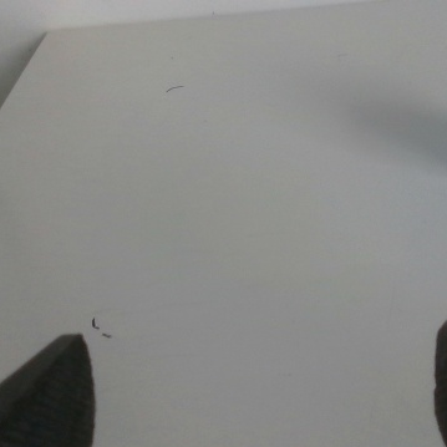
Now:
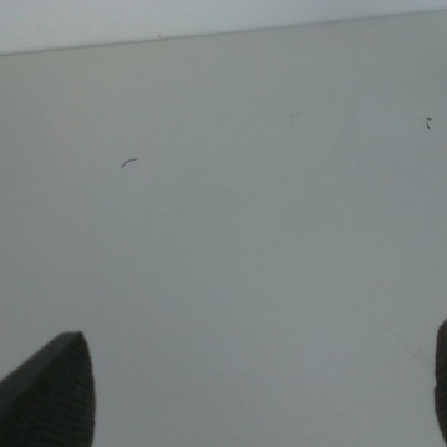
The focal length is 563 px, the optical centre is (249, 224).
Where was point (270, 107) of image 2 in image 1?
[316, 52]
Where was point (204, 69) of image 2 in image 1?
[252, 32]
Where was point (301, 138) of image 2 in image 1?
[347, 69]
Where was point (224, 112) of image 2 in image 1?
[270, 56]
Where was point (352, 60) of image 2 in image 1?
[396, 22]
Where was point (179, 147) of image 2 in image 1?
[225, 79]
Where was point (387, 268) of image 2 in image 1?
[444, 151]
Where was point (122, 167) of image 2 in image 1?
[168, 92]
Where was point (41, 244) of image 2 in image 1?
[83, 143]
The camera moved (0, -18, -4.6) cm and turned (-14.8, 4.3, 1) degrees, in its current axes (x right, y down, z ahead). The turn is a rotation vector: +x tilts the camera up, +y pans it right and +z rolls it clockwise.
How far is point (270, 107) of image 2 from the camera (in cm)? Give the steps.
Same point in image 1: (316, 52)
Lens distortion: small
Without the rotation = (316, 52) rotated by (14.8, -4.3, -1) degrees = (274, -124)
Parallax in y = -124 − 107 = -231 px
Pixels from centre = -124 − 224 = -348 px
Depth = (focal length × move down − pixels from centre × move ahead) ÷ parallax = (563 × (-18) − (-348) × (-4.6)) ÷ (-231) = (-10134 − 1600.8) ÷ (-231) = -11734.8 ÷ (-231) = 50.8 cm
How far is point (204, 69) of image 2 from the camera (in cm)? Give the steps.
Same point in image 1: (252, 32)
Lens distortion: small
Without the rotation = (252, 32) rotated by (14.8, -4.3, -1) degrees = (202, -151)
Parallax in y = -151 − 69 = -220 px
Pixels from centre = -151 − 224 = -375 px
Depth = (focal length × move down − pixels from centre × move ahead) ÷ parallax = (563 × (-18) − (-375) × (-4.6)) ÷ (-220) = (-10134 − 1725) ÷ (-220) = -11859 ÷ (-220) = 53.9 cm
